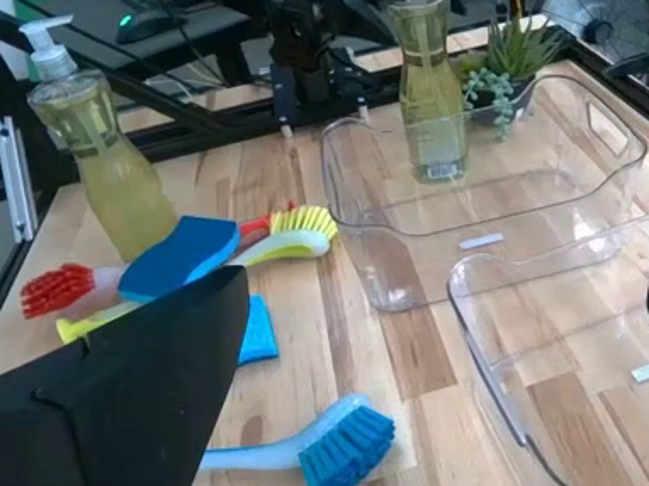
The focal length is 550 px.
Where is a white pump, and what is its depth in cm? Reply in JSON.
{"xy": [50, 55], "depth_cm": 43.7}
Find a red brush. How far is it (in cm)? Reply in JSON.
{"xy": [58, 286], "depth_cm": 48.7}
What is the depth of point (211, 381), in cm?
9.0
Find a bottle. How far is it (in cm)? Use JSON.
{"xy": [68, 97], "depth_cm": 44.5}
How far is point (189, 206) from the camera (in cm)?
63.7
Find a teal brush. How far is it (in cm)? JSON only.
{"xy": [337, 451], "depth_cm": 34.3}
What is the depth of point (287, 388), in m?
0.422
